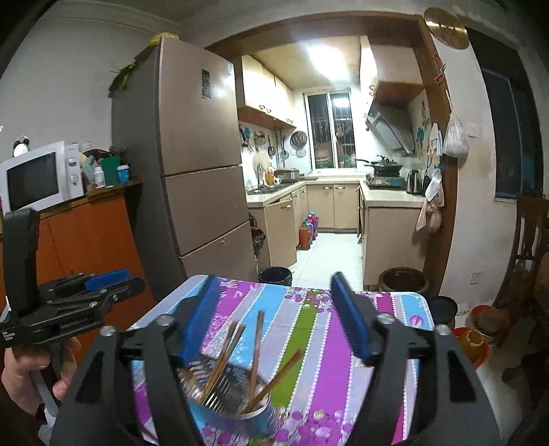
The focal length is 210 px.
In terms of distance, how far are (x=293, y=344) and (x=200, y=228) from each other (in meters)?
0.706

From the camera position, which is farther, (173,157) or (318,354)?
(173,157)

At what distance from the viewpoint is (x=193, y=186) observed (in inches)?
34.71

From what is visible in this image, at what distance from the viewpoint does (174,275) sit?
92.0 centimetres

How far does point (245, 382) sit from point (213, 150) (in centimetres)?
100.1

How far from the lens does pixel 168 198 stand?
771 millimetres

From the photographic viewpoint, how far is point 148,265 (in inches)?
39.98

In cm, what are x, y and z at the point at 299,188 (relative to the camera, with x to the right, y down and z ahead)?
(30.3, -49.9, 265.5)

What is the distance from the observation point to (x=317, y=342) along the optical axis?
0.399 m

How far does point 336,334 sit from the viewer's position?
0.414 meters

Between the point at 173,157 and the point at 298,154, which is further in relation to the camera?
the point at 298,154

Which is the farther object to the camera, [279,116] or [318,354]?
[279,116]

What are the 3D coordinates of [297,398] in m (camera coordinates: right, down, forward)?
(0.038, 0.295, 0.273)

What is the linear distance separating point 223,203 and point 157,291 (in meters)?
0.642

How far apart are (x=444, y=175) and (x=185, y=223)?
4.769ft

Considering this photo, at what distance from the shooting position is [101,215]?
67.8cm

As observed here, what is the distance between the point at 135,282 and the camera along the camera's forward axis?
0.169 metres

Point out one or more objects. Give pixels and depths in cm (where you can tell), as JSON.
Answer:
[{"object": "microwave", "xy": [37, 178]}, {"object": "black bin", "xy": [274, 274], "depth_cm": 169.6}, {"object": "wooden chair", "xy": [528, 240]}, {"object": "tall fridge", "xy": [202, 164], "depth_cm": 92.3}, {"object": "metal slotted utensil holder", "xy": [228, 398]}, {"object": "striped floral cloth", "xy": [308, 319], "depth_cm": 47.6}]
